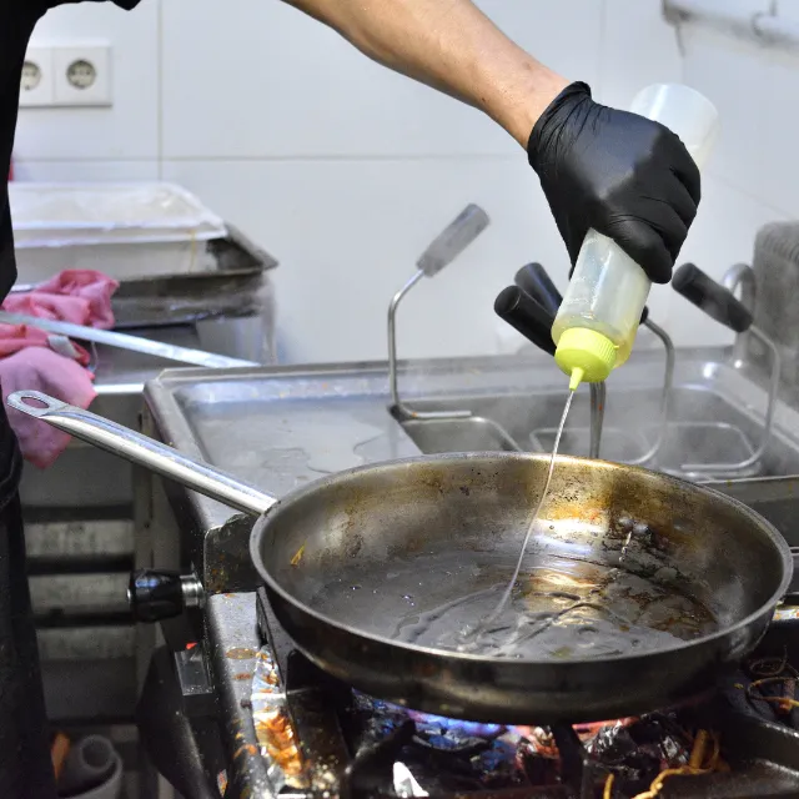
Query: Tell me the distance from the viewpoint to the stainless steel frying pan. Roughly is fine.
Result: about 118 centimeters
Query: Depth to the plastic squeeze bottle at pixel column 609, row 269, please. Roughly is fine.
Result: about 120 centimeters
Query: Give the depth of the black nitrile glove relative to the camera. Roughly is fine.
Result: about 119 centimeters
Query: Farther one, the spot at pixel column 636, row 406 or the yellow bottle cap?
Result: the spot at pixel column 636, row 406
Query: Could you tell me how far apart the plastic squeeze bottle at pixel column 609, row 269 and the black nitrile glove at pixel column 614, row 180 really are? Roughly is fine.
Result: about 6 centimeters
Query: How far away from the viewer does the spot at pixel column 591, row 264 sit? Roughly is fine.
Result: about 120 centimeters
